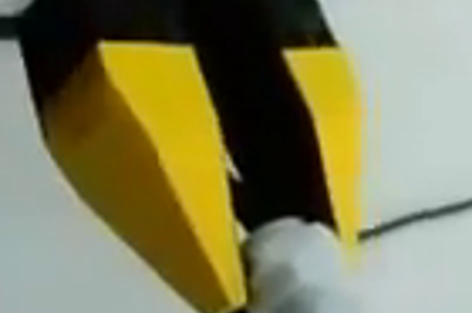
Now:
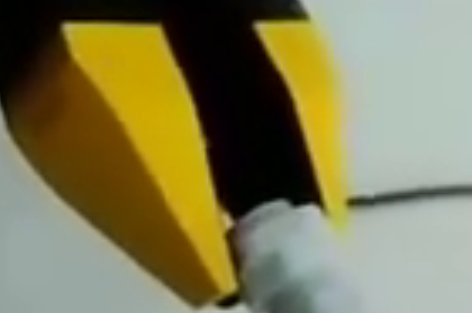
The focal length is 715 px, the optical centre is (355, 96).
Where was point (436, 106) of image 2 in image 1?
[420, 147]
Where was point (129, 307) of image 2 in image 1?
out of view
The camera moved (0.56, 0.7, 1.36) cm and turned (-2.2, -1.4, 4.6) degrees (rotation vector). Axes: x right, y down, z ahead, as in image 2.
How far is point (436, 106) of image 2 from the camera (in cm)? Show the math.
In image 1: (420, 147)
Lens distortion: small
Corrected for the turn = (420, 147) rotated by (2.2, 1.4, -4.6) degrees = (440, 114)
Disparity in y = 114 − 106 = 8 px, too small to triangulate
Depth ≈ 54.9 cm
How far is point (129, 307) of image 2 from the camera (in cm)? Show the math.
In image 1: out of view, so can't triangulate
Depth ≈ 34.0 cm
